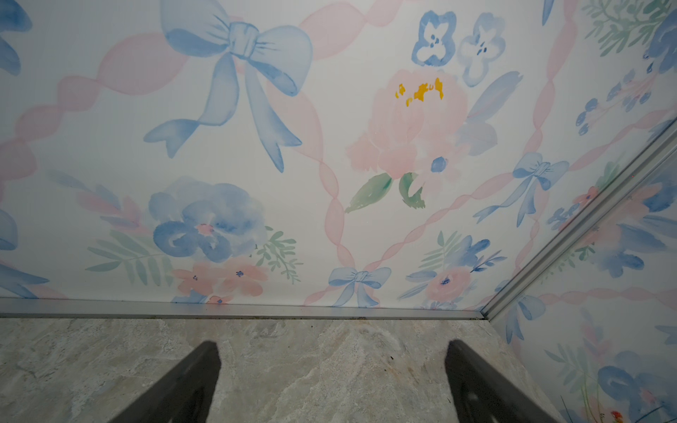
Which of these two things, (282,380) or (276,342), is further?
(276,342)

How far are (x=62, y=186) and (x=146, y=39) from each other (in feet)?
0.616

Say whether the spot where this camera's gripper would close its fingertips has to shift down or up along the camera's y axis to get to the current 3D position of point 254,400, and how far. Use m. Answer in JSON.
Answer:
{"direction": "down", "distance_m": 0.189}

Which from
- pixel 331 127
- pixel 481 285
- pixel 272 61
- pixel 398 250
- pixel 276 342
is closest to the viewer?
pixel 272 61

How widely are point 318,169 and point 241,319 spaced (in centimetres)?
27.6

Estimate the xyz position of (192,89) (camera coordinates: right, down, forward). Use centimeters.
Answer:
(-15.2, -12.7, 25.3)

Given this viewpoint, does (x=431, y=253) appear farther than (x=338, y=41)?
Yes

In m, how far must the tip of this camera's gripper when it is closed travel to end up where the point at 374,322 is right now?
0.464

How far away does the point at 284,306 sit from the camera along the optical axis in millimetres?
476

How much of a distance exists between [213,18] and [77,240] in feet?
1.019

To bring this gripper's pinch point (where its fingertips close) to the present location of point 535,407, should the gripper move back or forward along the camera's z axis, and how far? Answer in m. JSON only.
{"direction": "back", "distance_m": 0.033}

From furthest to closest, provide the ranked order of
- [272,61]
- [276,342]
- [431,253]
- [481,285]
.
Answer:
[481,285] > [431,253] > [276,342] > [272,61]

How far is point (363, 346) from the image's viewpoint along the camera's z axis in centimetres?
46.1

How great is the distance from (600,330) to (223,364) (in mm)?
796

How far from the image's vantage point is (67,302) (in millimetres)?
338

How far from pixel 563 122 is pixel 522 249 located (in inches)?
12.54

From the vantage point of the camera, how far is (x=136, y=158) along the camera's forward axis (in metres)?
0.274

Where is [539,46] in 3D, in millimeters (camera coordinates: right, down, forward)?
(287, -222, 331)

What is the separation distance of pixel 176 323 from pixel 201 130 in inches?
10.89

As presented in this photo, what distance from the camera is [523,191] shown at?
491mm

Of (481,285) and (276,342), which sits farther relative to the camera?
(481,285)

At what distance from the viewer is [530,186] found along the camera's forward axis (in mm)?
486

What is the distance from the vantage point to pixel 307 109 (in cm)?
29.6

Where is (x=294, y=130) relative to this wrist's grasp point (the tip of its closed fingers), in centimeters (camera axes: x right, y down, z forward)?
(-5.1, -15.3, 21.0)

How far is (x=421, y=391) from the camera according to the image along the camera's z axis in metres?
0.436

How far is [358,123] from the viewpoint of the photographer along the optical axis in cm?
32.2

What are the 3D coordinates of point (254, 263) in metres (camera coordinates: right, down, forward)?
(-0.137, 0.076, 0.405)
